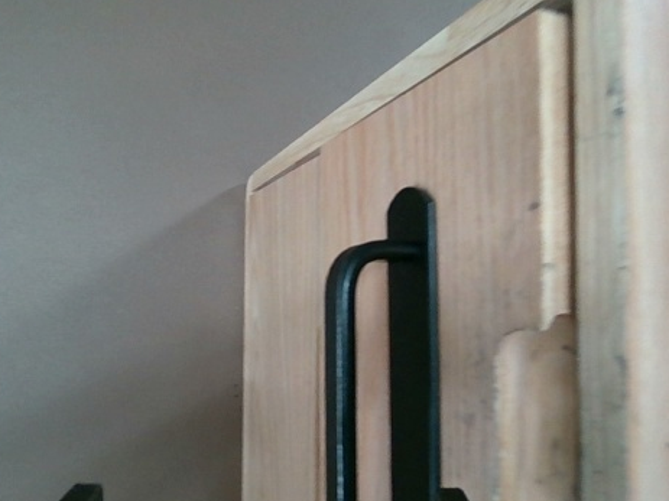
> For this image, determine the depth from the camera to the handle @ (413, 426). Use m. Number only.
0.182
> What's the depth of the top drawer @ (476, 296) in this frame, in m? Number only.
0.164
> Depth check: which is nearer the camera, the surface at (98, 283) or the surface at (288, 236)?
surface at (288, 236)
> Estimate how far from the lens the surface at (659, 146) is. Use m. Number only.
0.133
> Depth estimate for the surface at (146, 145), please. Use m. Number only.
0.404
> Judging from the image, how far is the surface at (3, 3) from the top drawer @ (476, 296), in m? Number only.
0.377
